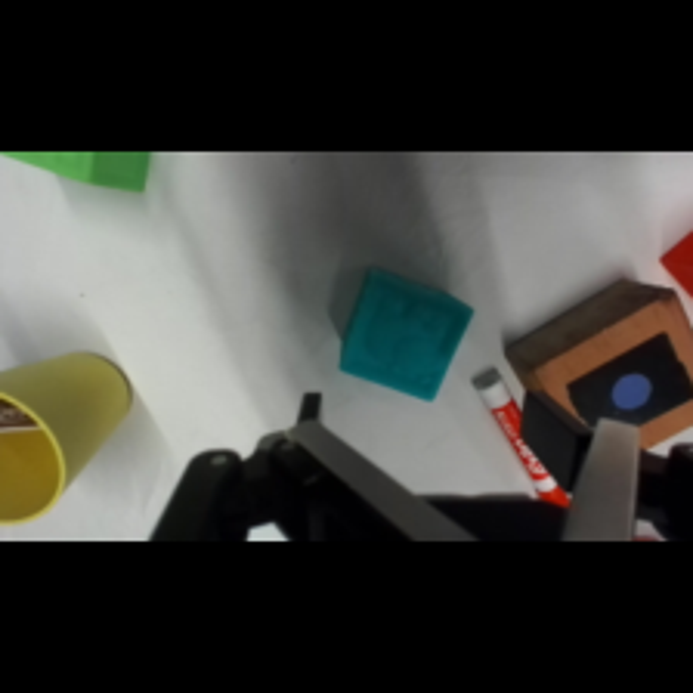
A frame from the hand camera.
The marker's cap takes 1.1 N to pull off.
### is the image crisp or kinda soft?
It's a bit soft and blurry overall.

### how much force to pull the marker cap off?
1.1 N

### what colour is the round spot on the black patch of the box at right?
The round spot is blue.

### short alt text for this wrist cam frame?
Gripper above assorted objects on white surface

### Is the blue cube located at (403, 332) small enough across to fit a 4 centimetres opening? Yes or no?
No

